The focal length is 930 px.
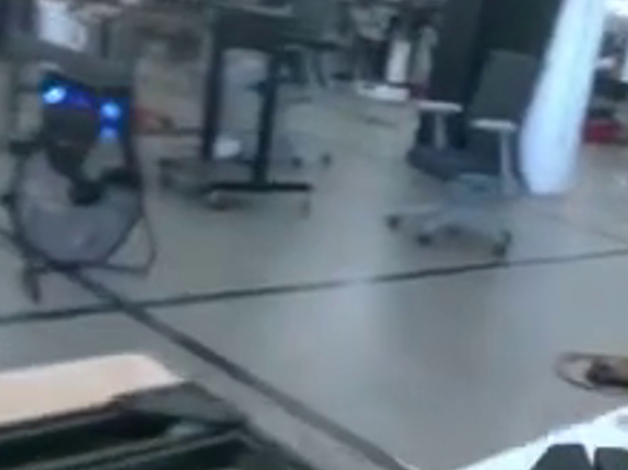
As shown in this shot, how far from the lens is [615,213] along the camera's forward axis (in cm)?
454.8

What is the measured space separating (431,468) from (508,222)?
2.617 meters

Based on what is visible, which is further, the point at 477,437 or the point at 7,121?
the point at 7,121

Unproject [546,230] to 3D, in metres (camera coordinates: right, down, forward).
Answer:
(1.166, -0.028, 4.603)

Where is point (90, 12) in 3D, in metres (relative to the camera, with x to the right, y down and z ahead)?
(-1.032, -1.051, 4.904)

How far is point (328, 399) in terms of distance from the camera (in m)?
2.528

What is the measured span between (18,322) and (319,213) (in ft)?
6.714

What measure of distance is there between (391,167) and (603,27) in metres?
1.369

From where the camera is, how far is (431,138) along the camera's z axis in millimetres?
4618

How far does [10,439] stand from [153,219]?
11.700ft

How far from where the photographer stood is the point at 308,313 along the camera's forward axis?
318.4 cm

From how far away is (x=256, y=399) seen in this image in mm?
2480

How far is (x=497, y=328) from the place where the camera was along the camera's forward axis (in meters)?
3.337

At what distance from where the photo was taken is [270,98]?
4615 mm

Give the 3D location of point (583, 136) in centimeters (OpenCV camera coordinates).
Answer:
(140.3, -52.4, 477.5)

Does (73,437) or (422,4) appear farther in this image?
(422,4)

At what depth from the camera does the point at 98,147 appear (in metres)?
3.419

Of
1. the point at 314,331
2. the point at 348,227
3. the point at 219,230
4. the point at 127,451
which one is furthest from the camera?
the point at 348,227

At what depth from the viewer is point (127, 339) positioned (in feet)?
9.113

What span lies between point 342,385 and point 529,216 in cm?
238.8

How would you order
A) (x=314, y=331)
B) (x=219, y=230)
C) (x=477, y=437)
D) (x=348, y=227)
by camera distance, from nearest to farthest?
(x=477, y=437)
(x=314, y=331)
(x=219, y=230)
(x=348, y=227)

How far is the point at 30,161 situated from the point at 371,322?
117.6 centimetres
